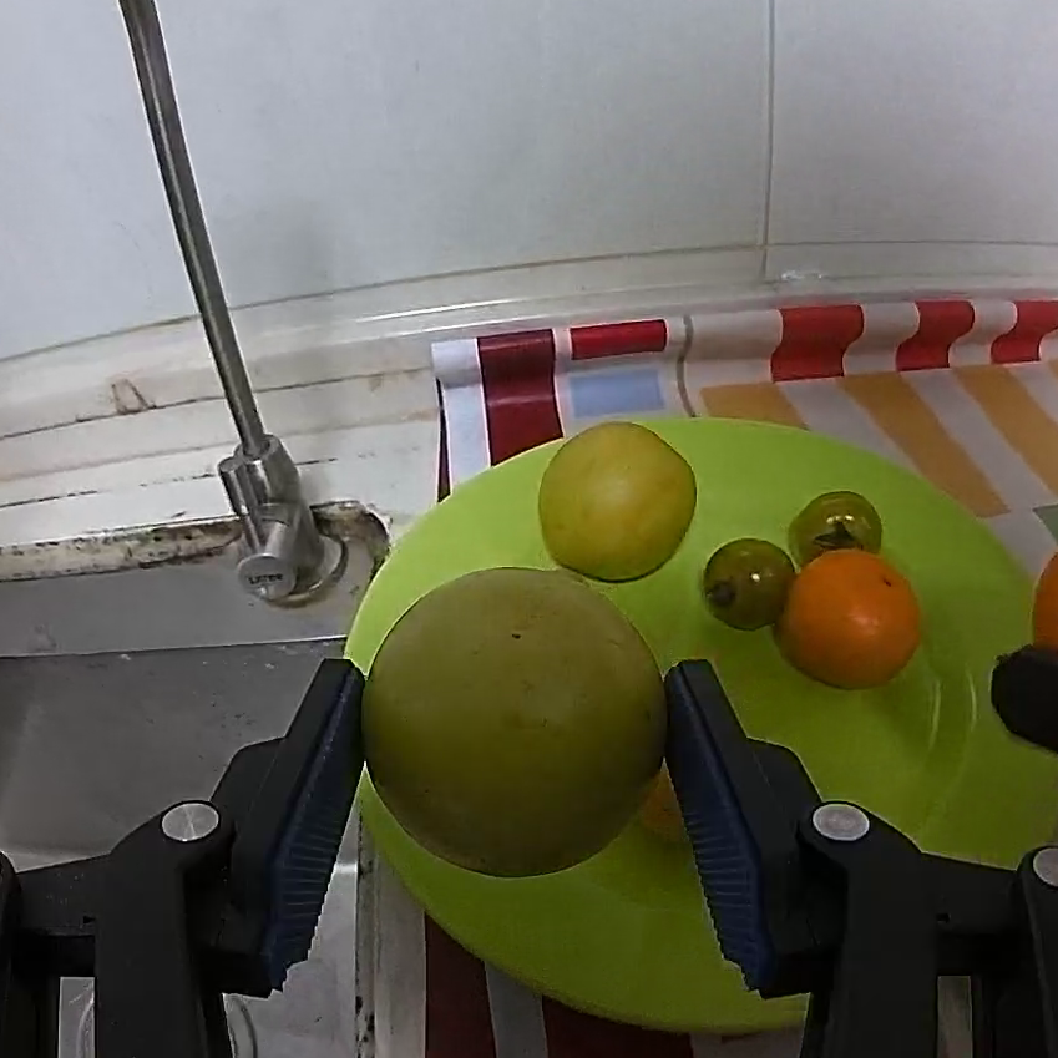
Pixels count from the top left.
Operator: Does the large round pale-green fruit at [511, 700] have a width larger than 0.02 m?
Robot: Yes
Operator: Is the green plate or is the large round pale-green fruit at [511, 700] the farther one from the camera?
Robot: My answer is the green plate.
